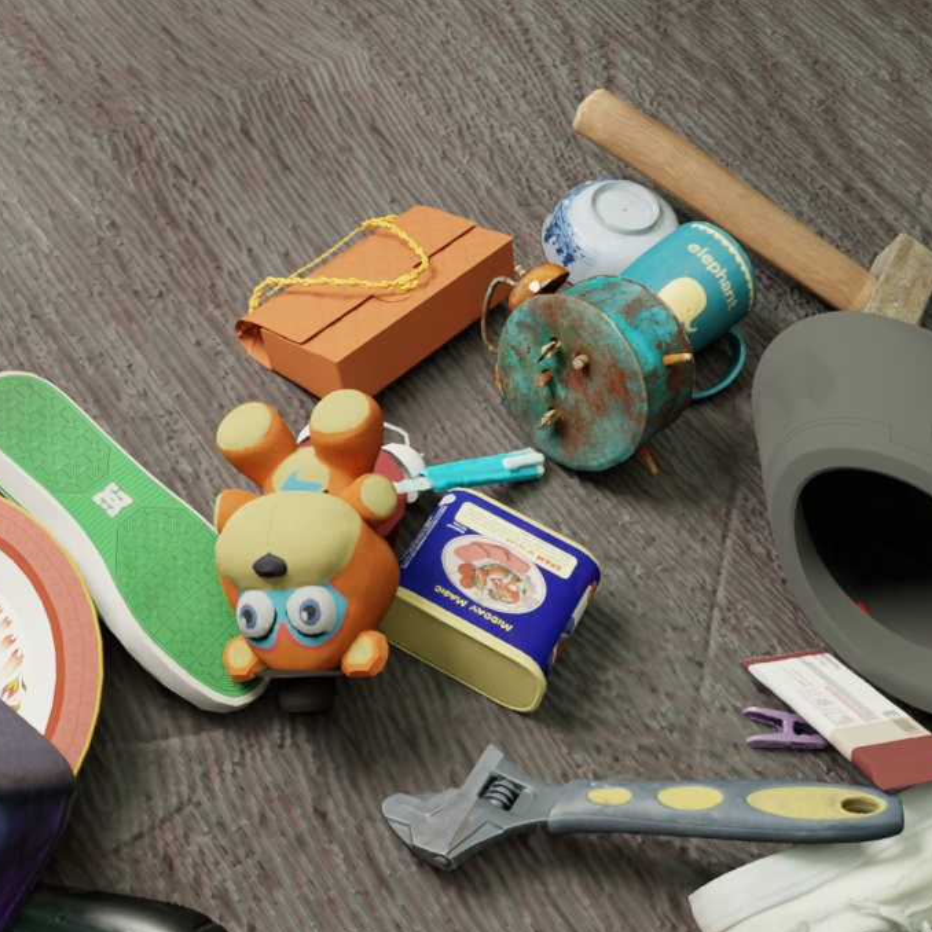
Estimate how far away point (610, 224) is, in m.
0.941
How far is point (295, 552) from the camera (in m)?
0.651
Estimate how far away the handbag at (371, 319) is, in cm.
87.8
